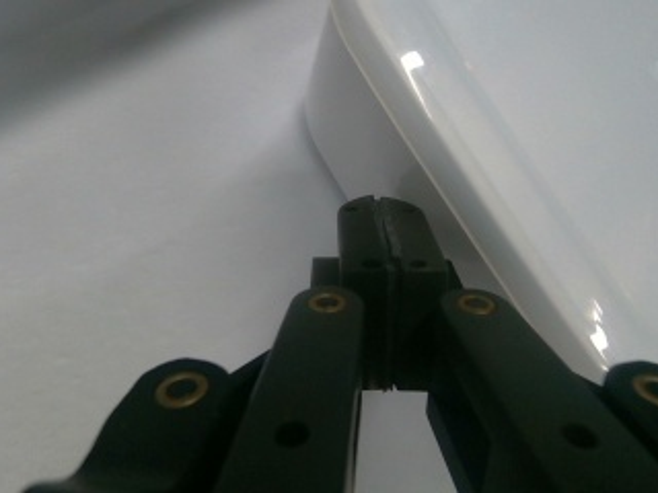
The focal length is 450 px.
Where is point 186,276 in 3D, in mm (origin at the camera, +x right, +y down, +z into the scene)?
(-39, 8, 122)

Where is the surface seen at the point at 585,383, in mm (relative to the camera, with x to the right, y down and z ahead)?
(37, 20, 62)

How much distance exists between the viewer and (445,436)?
0.075m

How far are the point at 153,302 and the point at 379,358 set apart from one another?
0.066 metres

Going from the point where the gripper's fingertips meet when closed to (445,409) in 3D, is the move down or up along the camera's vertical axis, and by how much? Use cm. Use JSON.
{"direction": "down", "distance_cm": 3.2}

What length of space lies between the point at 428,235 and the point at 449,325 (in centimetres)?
2.8

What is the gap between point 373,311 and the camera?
8.4 centimetres

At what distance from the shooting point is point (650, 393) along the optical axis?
0.194 feet

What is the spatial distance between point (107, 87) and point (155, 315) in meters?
0.066

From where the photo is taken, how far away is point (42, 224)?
11.7 centimetres

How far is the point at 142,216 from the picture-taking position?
123 millimetres

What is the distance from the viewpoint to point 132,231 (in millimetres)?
122

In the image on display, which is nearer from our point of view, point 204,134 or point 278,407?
point 278,407

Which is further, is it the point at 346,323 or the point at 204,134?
the point at 204,134

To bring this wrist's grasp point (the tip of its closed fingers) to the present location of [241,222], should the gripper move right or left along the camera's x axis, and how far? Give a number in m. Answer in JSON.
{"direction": "left", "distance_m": 0.034}

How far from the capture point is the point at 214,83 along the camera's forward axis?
136 mm

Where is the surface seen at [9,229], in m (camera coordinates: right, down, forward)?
(-0.081, -0.004, 0.115)

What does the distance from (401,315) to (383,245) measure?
0.052 ft

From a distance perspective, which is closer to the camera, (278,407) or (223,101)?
(278,407)

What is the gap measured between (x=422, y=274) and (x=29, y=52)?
0.124m

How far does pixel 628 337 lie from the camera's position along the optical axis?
14.7cm

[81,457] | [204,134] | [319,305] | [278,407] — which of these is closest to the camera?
[278,407]

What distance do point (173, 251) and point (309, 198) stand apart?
1.64 inches

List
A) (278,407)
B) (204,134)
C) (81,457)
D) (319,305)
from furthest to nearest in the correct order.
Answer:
(204,134), (81,457), (319,305), (278,407)

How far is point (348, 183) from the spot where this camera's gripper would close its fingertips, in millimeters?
28

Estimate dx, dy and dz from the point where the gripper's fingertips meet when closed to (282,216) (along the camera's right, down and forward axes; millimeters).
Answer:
(-22, -4, 25)

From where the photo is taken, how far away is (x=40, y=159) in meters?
0.120
